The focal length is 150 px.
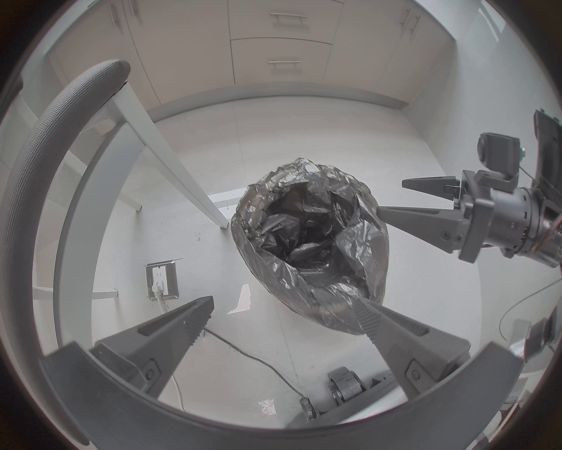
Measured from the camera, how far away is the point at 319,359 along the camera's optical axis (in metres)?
0.351

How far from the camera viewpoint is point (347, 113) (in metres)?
0.707

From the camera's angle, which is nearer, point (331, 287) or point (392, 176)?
point (331, 287)

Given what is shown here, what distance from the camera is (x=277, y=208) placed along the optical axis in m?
0.234

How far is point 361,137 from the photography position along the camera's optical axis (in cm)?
64.6

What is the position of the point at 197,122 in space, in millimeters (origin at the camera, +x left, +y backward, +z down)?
(407, -598, -505)

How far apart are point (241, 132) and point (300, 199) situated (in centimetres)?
53.6

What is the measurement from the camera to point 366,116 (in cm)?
72.5

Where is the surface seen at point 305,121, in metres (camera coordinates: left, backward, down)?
(-0.122, -0.641, -0.503)

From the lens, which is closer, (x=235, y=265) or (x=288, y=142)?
(x=235, y=265)

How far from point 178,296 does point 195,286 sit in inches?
2.64

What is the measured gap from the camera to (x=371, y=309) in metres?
0.073

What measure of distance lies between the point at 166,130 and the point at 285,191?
80.1cm

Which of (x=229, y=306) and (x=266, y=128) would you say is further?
(x=266, y=128)

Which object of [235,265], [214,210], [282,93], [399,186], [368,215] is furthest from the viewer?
[282,93]

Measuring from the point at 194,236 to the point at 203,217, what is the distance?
6.9 centimetres

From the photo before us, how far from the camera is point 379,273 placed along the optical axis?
0.603 ft

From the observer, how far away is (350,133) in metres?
0.646

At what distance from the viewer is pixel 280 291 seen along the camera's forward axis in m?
0.168

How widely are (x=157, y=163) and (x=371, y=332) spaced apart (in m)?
0.271

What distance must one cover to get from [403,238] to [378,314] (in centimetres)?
61.1

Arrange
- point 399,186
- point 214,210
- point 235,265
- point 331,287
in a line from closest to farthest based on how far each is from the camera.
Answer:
point 331,287, point 214,210, point 235,265, point 399,186

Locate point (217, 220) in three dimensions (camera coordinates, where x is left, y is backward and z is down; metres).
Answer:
(0.165, -0.383, -0.011)
